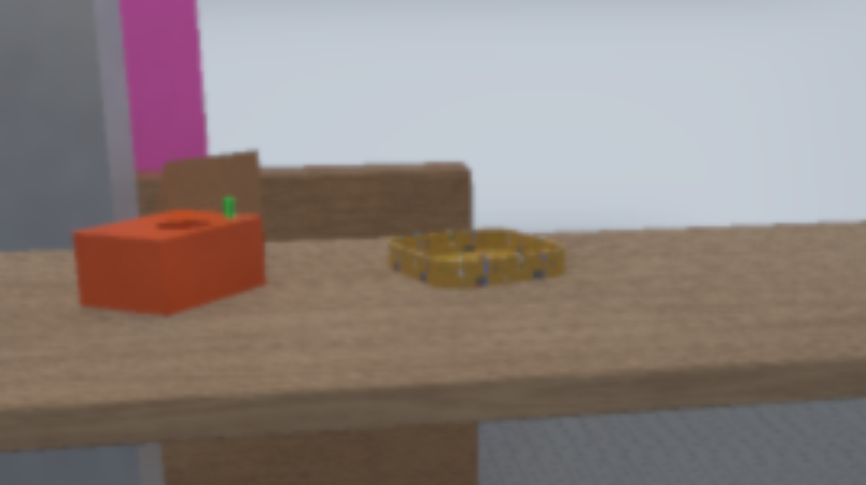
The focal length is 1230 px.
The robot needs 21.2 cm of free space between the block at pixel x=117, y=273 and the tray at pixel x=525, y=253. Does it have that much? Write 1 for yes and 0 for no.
0
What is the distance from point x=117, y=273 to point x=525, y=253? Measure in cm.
33.7
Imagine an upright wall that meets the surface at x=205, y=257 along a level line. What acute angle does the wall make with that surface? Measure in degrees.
0
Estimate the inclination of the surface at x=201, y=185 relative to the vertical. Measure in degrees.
0
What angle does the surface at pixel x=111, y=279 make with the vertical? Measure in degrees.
0
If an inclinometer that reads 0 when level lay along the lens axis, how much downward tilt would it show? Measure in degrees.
10
